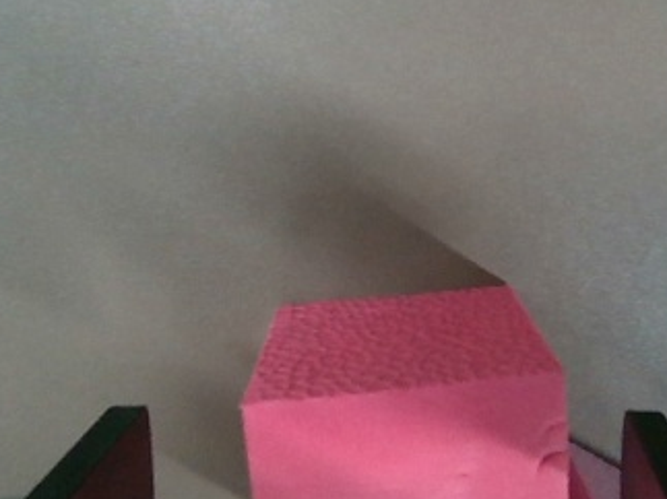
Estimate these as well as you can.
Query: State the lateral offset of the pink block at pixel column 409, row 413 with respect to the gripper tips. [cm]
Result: Right: 0.5 centimeters
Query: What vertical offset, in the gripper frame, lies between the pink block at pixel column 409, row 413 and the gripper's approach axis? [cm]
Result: Up: 1.4 centimeters
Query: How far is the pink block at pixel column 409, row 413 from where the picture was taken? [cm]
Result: 15.0 centimeters
